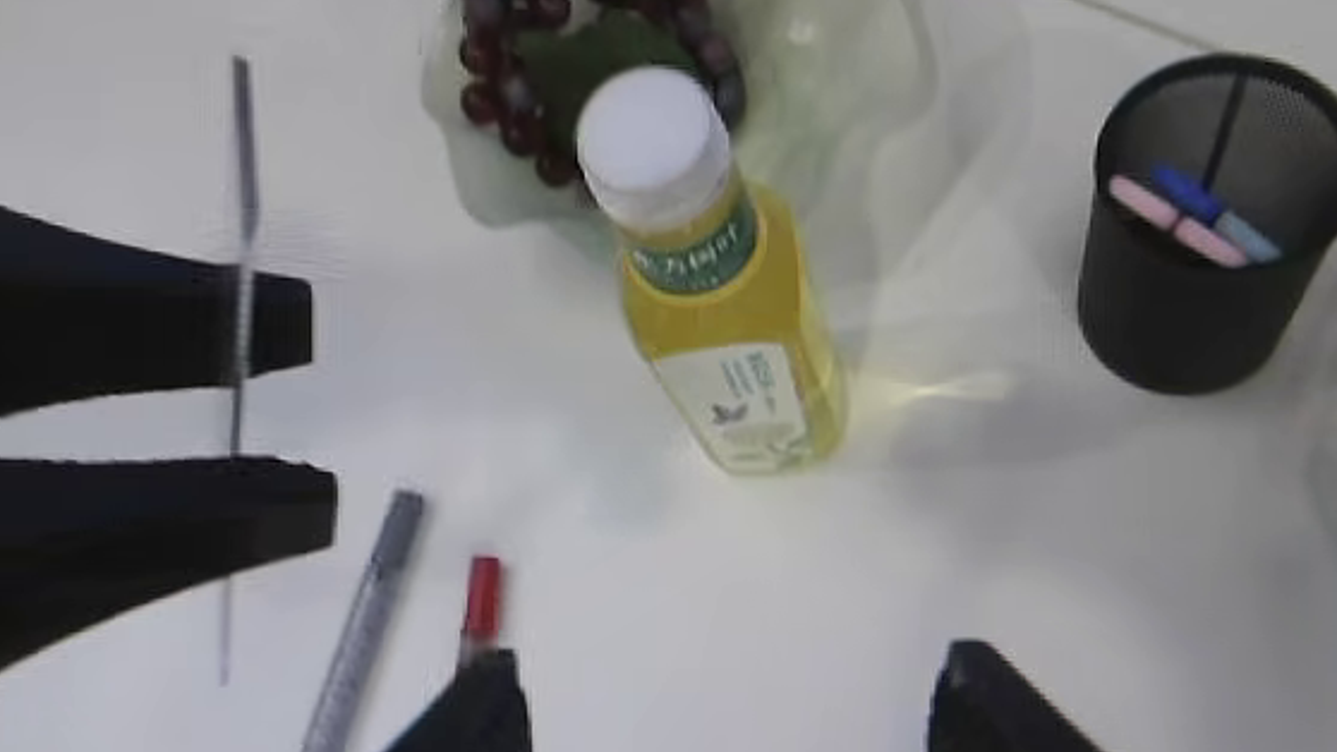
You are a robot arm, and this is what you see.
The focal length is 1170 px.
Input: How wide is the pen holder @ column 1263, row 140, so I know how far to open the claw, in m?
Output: Approx. 0.079 m.
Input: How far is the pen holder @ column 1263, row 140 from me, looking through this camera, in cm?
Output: Approx. 42.2 cm.
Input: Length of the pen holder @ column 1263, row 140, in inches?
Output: Approx. 4.9 in.
